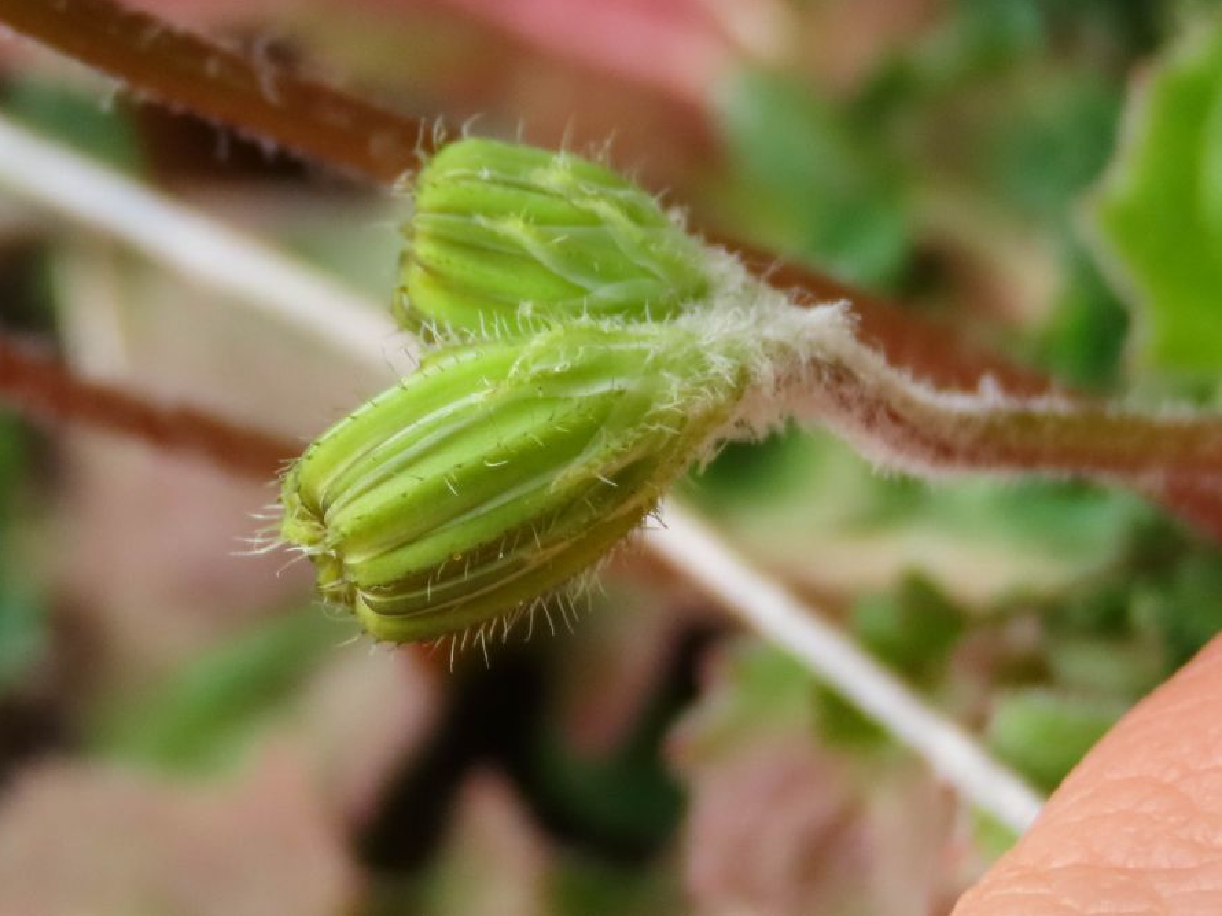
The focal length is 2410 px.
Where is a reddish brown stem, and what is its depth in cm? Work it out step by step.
Position in the image: (897, 330)
Opposite edges: (714, 241), (1049, 392)
Size in pixels = √((1049 − 714)² + (392 − 241)²) = 367 px
Physical size ≈ 1.0 cm
Depth = focal length × physical size ÷ size in pixels = 2410 × 1.0 ÷ 367 = 6.6 cm
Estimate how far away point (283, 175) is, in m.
0.110
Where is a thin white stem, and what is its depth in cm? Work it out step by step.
Position in the image: (842, 665)
Opposite edges: (661, 521), (1035, 816)
Size in pixels = √((1035 − 661)² + (816 − 521)²) = 476 px
Physical size ≈ 1.5 cm
Depth = focal length × physical size ÷ size in pixels = 2410 × 1.5 ÷ 476 = 7.6 cm
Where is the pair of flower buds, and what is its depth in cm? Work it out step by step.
Position in the image: (516, 396)
Opposite edges: (368, 632), (643, 194)
Size in pixels = √((643 − 368)² + (632 − 194)²) = 517 px
Physical size ≈ 1.1 cm
Depth = focal length × physical size ÷ size in pixels = 2410 × 1.1 ÷ 517 = 5.1 cm
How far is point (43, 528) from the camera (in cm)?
10.8
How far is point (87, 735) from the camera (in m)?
0.103
